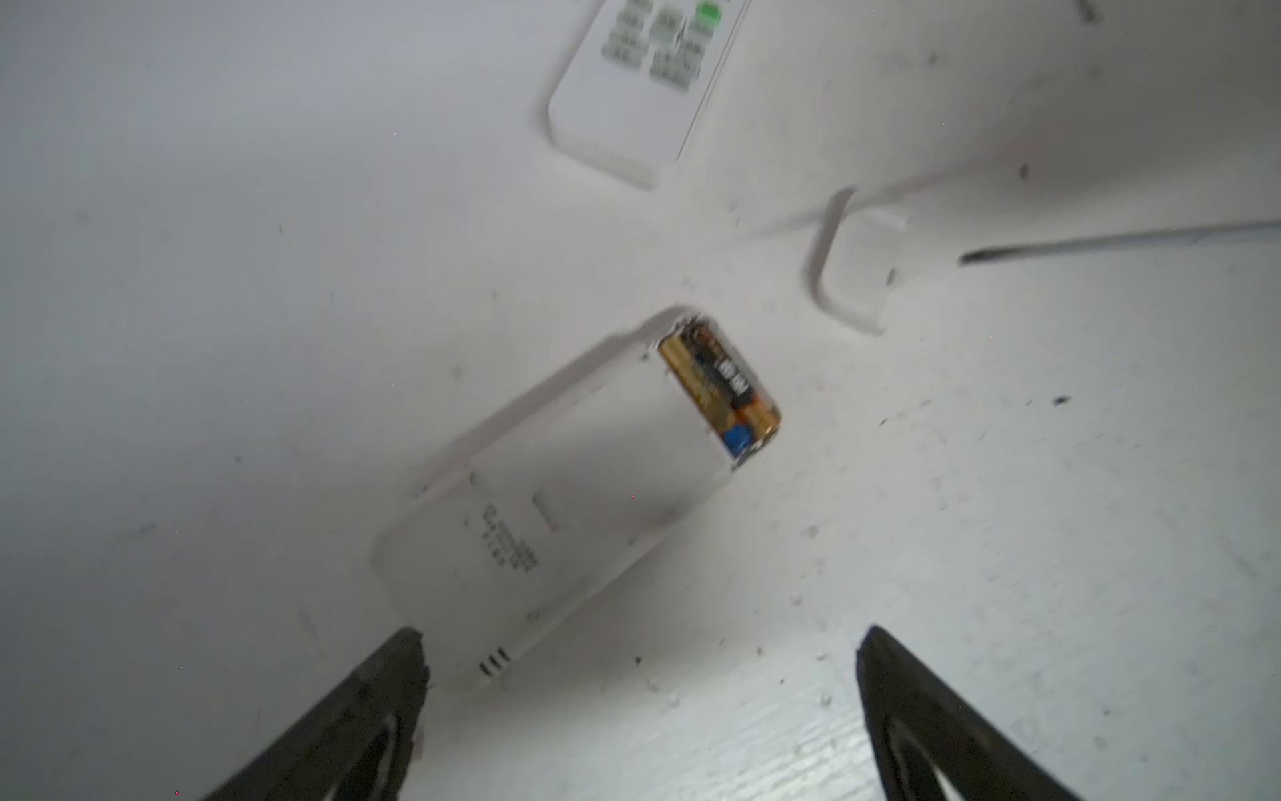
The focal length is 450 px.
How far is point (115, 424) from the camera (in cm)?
14.7
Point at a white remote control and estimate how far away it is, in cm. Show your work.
Location: (634, 90)
Edges: (584, 40), (706, 100)
Size in pixels = √((706 - 584)² + (100 - 40)²) = 136 px
Physical size ≈ 5.4 cm
Distance from the camera = focal length · physical size / size in pixels = 450 · 5.4 / 136 = 17.9 cm
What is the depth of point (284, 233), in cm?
16.7
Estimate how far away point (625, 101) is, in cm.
17.5
